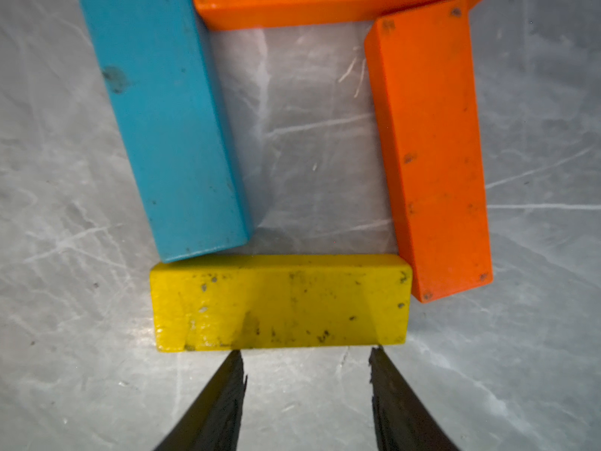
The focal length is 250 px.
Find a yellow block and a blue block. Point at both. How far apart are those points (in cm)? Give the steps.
Yellow block: pixel (227, 301), depth ≈ 8.8 cm
Blue block: pixel (149, 36), depth ≈ 7.1 cm
Difference in the image plane ≈ 7.6 cm
Depth difference = 8.8 - 7.1 = 1.7 cm
Total distance = sqrt(difference in the image plane^2 + depth difference^2) = sqrt(7.6^2 + 1.7^2) = 7.8 cm
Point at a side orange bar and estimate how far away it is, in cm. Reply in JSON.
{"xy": [417, 41], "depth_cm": 7.8}
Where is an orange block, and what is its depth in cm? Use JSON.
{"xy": [227, 14], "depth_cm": 7.6}
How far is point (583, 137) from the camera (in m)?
0.102
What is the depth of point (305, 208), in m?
0.099
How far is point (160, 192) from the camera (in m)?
0.079
